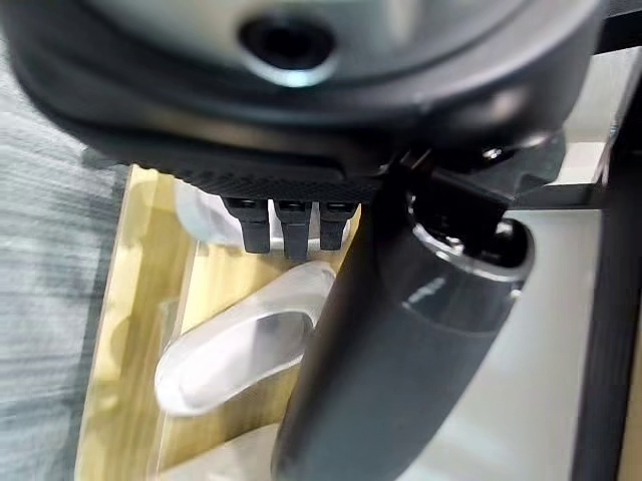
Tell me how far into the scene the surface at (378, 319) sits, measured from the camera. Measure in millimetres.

about 62 millimetres

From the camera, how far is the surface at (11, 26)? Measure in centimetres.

about 3.9 centimetres

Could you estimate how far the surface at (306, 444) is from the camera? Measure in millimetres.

about 81 millimetres

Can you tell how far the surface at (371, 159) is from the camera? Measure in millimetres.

about 60 millimetres

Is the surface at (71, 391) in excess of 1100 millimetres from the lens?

no

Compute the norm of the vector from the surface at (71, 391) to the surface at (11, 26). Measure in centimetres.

about 58.9 centimetres

